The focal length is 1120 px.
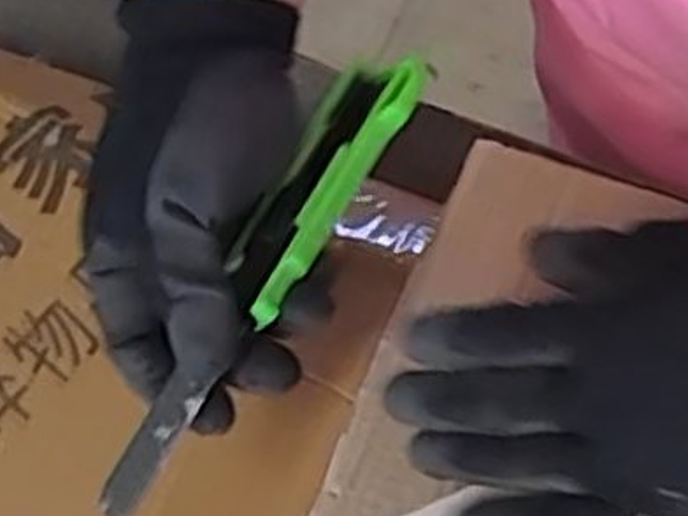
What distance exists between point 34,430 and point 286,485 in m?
0.104

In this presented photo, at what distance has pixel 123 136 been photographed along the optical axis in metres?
0.397

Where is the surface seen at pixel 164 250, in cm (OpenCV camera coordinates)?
(-5.7, -0.3, 37.5)

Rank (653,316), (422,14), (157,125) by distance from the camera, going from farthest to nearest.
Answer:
(422,14)
(157,125)
(653,316)

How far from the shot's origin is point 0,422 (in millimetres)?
461

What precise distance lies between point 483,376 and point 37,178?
0.798 ft

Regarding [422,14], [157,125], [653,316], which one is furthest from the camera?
[422,14]

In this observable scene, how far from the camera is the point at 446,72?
1350 millimetres

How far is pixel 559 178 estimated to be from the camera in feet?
1.526

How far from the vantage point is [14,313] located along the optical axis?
0.477m

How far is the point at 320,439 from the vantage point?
17.07 inches

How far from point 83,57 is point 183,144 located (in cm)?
22.2

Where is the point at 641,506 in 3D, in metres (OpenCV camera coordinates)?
(0.086, 0.072, 0.318)

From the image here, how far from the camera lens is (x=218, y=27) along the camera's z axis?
1.266 feet

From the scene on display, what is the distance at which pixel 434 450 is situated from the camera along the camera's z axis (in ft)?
1.193

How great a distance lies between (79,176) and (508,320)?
23.1 cm

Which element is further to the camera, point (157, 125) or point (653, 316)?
point (157, 125)

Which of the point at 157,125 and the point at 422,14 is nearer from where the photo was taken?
the point at 157,125

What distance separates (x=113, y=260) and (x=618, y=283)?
175 mm

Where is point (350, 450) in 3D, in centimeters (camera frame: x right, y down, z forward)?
(0.3, 7.2, 42.7)

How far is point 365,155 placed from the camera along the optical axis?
0.423 m

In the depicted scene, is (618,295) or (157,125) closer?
(618,295)

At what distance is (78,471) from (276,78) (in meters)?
0.173
